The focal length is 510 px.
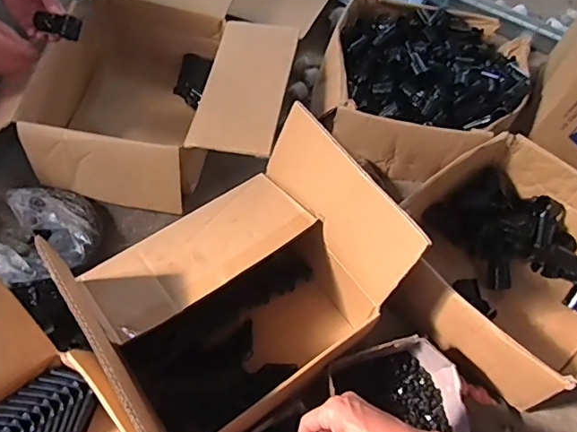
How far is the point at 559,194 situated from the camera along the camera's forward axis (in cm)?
85.1

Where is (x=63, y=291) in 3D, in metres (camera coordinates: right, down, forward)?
(-0.232, 0.078, 0.528)

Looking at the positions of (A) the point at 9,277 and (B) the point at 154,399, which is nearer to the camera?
(B) the point at 154,399

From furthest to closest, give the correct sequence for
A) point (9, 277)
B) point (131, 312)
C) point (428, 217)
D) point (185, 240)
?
point (428, 217) → point (9, 277) → point (185, 240) → point (131, 312)

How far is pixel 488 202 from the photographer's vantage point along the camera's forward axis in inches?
34.12

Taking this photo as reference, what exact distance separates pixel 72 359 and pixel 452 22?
0.873 meters

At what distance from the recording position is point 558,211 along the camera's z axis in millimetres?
844

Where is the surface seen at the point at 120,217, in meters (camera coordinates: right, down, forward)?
(-0.289, 0.003, 0.885)

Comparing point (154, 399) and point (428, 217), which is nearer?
point (154, 399)

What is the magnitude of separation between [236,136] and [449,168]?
34.6 cm

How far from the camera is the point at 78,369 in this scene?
0.629 metres

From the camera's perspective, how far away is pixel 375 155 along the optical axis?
0.913 metres

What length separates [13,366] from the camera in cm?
61.2

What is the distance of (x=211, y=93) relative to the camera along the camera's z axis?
0.853 m

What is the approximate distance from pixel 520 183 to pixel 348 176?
0.403 m

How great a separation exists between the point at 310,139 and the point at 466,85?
1.259ft

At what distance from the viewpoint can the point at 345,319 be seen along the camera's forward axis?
0.793m

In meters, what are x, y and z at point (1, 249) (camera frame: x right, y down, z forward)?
(-0.439, 0.052, 0.785)

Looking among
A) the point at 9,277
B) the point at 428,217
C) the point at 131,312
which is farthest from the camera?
the point at 428,217

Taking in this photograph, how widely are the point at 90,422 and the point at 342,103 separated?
611 millimetres

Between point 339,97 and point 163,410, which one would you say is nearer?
point 163,410

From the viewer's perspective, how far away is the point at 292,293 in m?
0.803

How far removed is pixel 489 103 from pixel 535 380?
1.559ft
